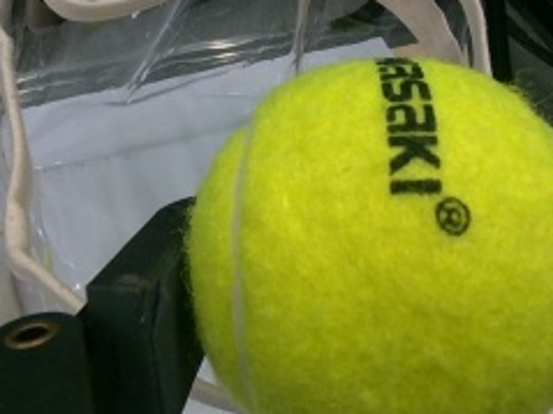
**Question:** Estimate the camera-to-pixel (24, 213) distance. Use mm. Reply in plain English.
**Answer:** Pixel (24, 213) sits 154 mm from the camera.

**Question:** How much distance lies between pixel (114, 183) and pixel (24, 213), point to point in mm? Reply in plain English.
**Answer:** Measured in 3D, the distance from pixel (114, 183) to pixel (24, 213) is 258 mm.

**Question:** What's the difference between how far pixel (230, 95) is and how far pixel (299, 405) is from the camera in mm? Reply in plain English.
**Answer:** Pixel (230, 95) is more remote from the camera than pixel (299, 405) by 382 mm.

